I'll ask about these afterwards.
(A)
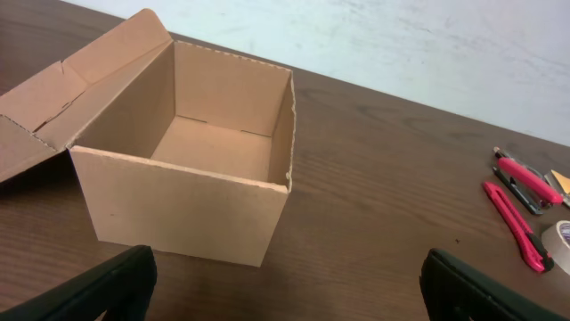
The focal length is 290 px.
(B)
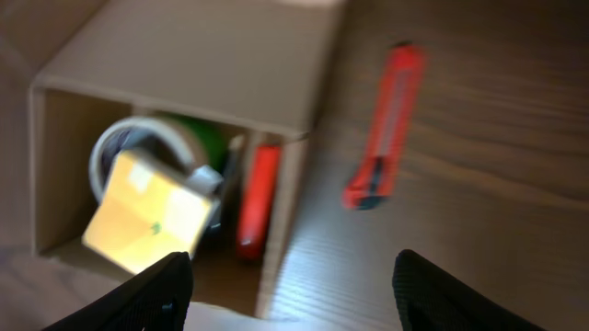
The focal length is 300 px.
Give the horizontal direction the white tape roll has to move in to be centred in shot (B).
right
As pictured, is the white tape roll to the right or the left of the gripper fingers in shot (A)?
right
